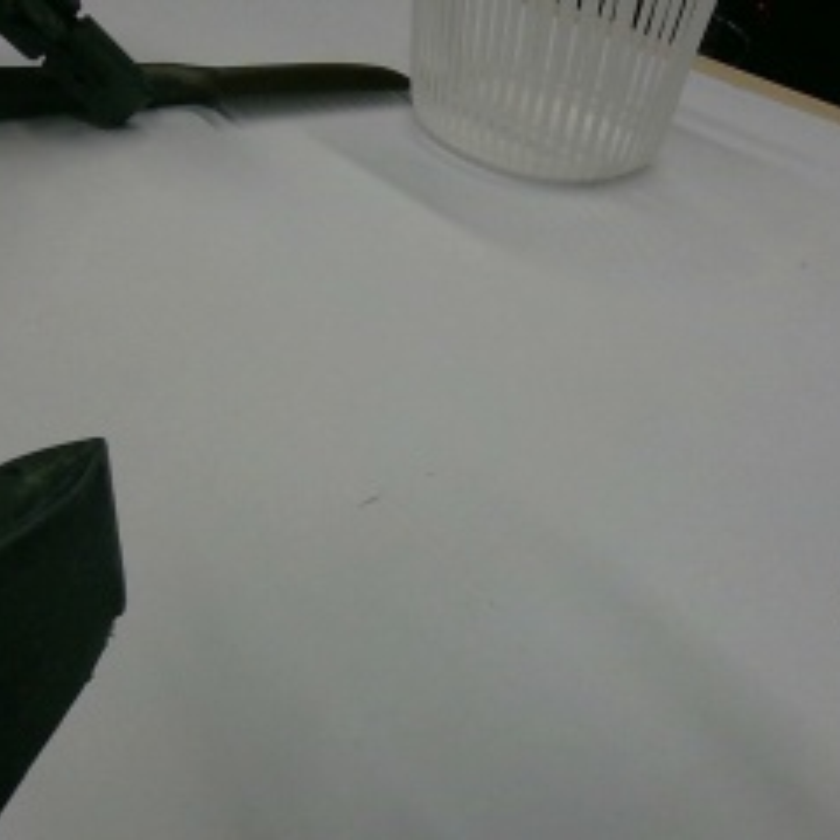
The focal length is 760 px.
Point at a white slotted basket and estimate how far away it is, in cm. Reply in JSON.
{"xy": [551, 78], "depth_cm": 30.6}
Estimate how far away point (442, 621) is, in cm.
17.4
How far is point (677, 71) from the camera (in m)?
0.32
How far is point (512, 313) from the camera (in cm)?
26.6
